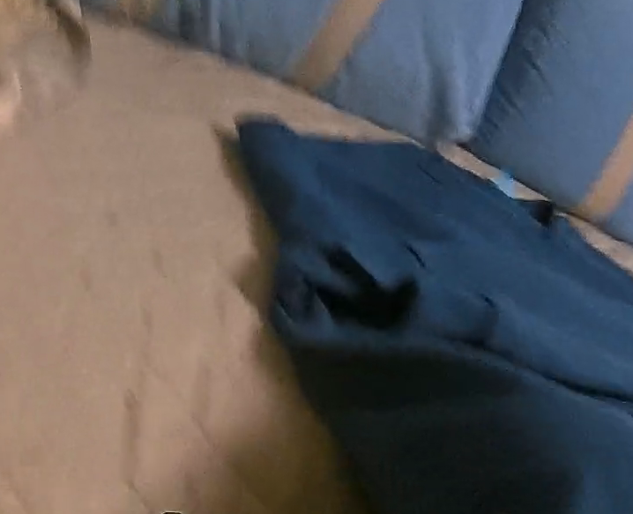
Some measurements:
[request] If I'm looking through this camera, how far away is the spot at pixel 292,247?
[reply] about 40.0 centimetres
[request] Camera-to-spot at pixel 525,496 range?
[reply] about 20.0 centimetres
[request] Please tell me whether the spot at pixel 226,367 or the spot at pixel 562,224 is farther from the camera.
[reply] the spot at pixel 562,224
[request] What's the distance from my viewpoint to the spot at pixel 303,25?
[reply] about 62.9 centimetres
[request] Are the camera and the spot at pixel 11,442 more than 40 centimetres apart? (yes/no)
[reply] no
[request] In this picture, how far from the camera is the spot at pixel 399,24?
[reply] about 64.5 centimetres
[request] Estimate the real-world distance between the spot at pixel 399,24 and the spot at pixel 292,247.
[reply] about 35.5 centimetres
